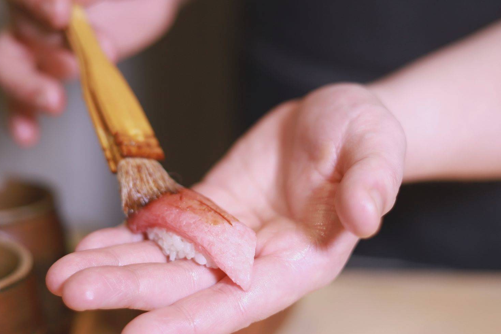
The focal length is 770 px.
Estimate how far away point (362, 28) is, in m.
0.55
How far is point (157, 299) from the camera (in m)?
0.34
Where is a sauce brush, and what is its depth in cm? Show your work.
Pixel: (119, 121)
Opposite edges: (74, 5), (152, 199)
Apparent size = √((152 − 74)² + (199 − 5)²) = 209 px
Real size ≈ 11.1 cm
Distance from the camera = focal length × real size / apparent size = 770 × 11.1 / 209 = 40.9 cm
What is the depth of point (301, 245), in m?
0.35
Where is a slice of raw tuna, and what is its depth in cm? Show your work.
Pixel: (199, 233)
Opposite edges: (143, 208), (253, 260)
Apparent size = √((253 − 143)² + (260 − 208)²) = 122 px
Real size ≈ 5.8 cm
Distance from the camera = focal length × real size / apparent size = 770 × 5.8 / 122 = 36.6 cm
